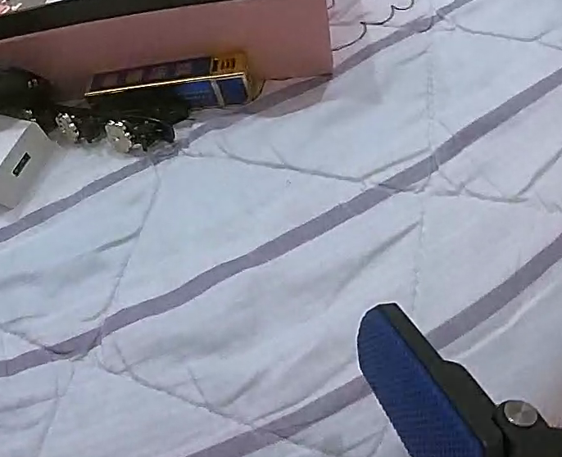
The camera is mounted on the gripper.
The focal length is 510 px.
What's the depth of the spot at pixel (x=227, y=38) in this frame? ~8.4 inches.
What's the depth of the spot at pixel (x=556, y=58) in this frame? ~8.5 inches.
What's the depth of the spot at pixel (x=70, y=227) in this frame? ~7.9 inches.
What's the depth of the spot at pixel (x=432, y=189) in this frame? ~7.5 inches.
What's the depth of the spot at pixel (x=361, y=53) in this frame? ~9.1 inches.
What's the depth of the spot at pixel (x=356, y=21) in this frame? ~9.6 inches.
